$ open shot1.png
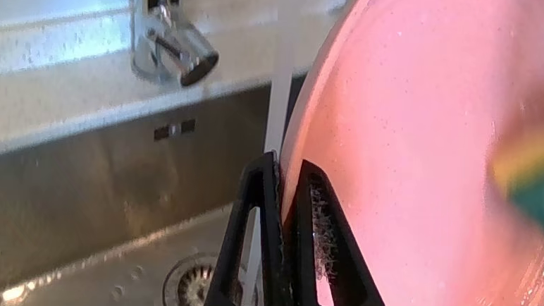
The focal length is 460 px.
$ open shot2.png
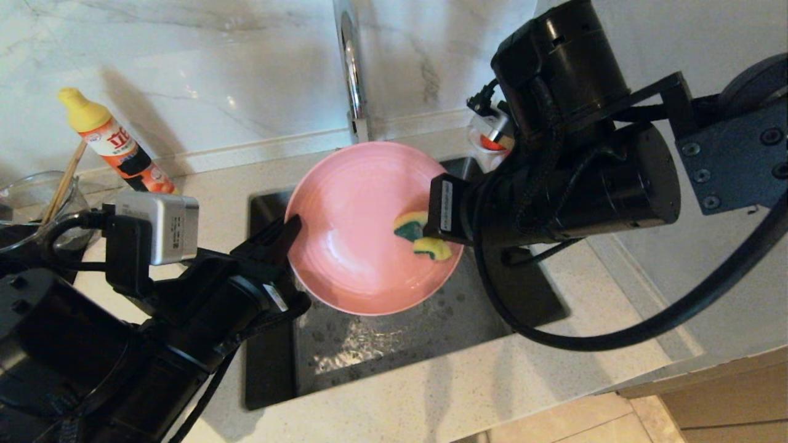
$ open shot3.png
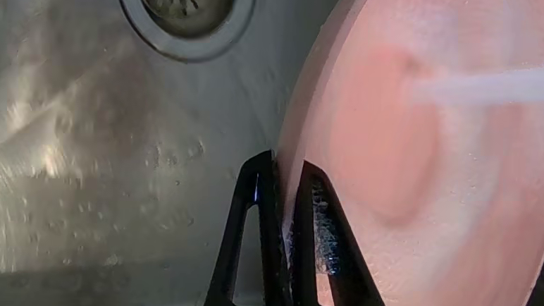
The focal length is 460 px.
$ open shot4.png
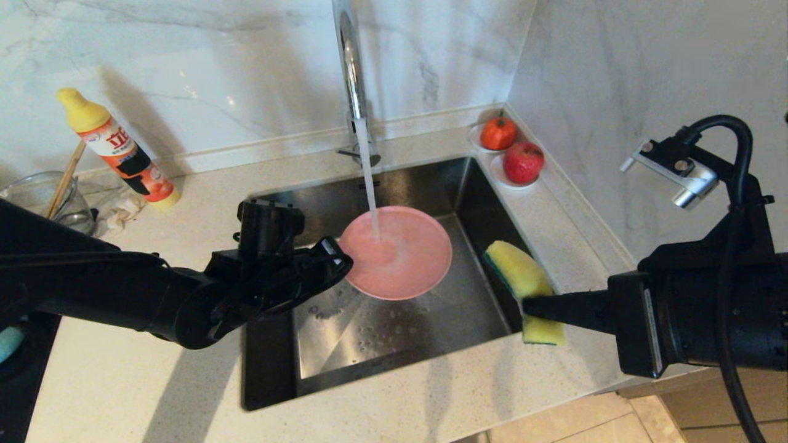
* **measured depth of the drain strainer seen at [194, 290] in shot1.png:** 535 mm
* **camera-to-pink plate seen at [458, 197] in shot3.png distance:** 193 mm
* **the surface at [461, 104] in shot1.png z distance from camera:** 177 mm
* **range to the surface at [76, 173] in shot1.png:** 439 mm
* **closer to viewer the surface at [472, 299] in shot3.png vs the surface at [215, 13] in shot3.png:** The surface at [472, 299] in shot3.png
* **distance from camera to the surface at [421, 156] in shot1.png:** 173 mm
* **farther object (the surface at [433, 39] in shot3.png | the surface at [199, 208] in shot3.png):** The surface at [199, 208] in shot3.png
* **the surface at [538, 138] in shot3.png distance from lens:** 202 mm
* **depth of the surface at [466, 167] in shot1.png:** 186 mm
